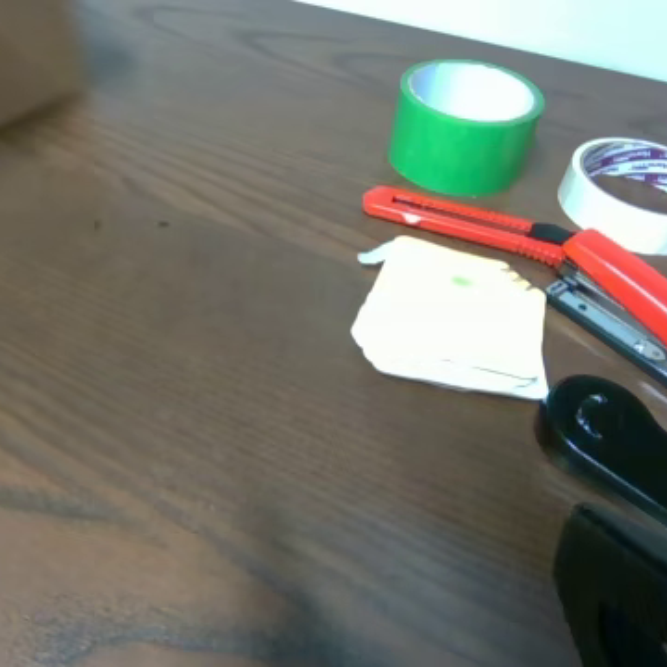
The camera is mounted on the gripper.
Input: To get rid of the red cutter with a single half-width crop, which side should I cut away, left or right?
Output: Right
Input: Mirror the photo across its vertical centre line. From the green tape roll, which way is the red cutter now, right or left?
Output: Left
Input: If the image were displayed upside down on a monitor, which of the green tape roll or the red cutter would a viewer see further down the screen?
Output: The green tape roll
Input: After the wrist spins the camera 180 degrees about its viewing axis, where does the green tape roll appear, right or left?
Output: Left
